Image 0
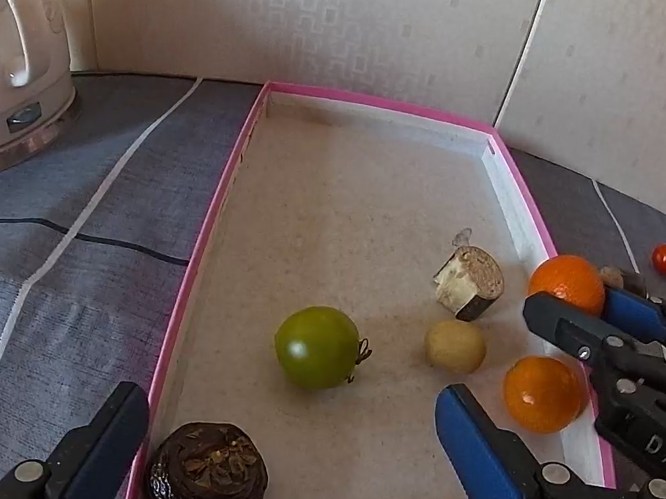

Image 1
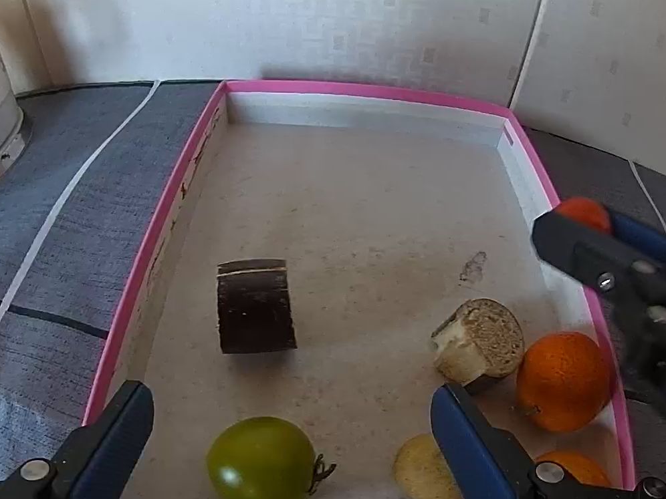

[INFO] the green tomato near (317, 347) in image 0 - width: 33 mm
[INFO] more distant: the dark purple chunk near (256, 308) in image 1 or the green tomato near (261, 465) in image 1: the dark purple chunk
